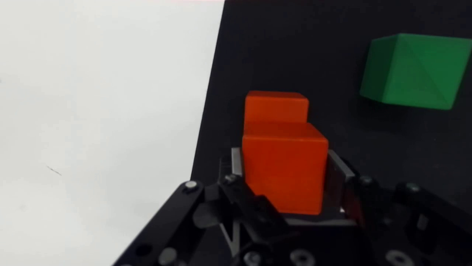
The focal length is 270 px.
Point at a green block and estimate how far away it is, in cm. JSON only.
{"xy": [424, 70], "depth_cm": 19.2}
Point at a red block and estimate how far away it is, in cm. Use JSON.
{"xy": [283, 177], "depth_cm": 16.8}
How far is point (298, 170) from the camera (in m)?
0.166
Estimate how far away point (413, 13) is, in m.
0.234
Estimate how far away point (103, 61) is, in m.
0.280
